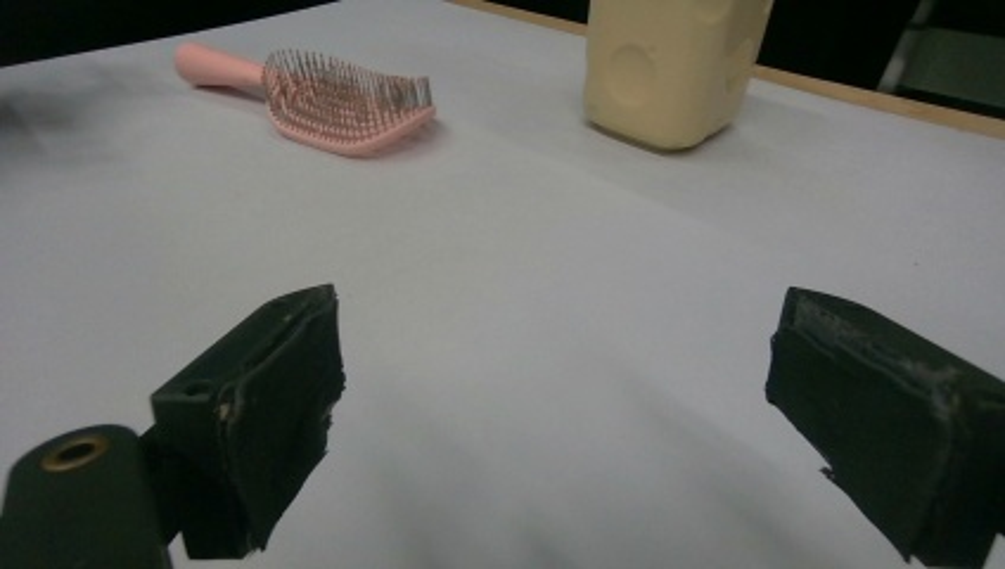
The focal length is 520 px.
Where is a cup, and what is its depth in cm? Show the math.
Location: (676, 72)
Edge pixels: (586, 75), (750, 75)
Size in the image = 750 - 586 = 164 px
Physical size ≈ 9.4 cm
Depth = focal length * physical size / size in the image = 520 * 9.4 / 164 = 29.8 cm
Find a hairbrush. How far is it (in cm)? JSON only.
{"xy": [321, 100], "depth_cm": 33.4}
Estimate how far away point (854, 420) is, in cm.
7.4
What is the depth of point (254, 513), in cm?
6.6
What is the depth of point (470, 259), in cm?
23.4
